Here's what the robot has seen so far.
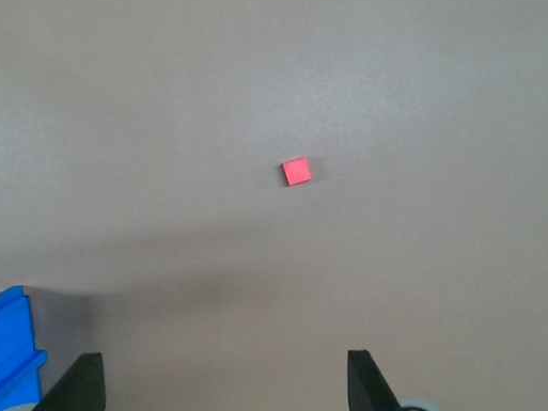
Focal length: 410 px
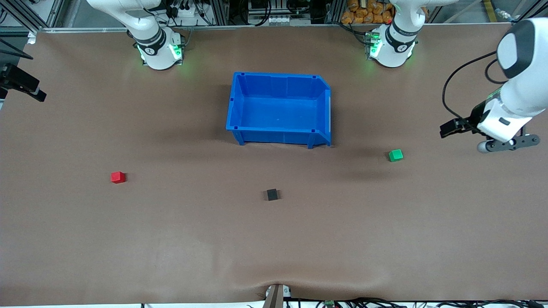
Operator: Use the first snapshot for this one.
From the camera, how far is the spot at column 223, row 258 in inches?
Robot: 26.4
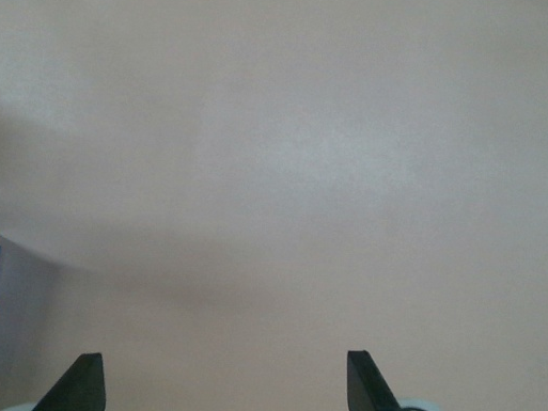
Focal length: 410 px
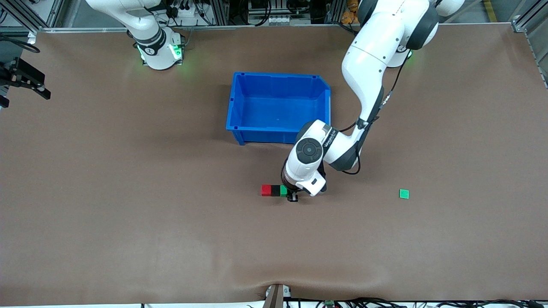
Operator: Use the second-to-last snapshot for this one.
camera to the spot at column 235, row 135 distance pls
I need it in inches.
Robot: 25.5
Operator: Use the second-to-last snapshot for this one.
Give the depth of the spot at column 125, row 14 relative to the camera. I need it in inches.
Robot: 25.1
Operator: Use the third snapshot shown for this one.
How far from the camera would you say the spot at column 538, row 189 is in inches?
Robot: 26.0
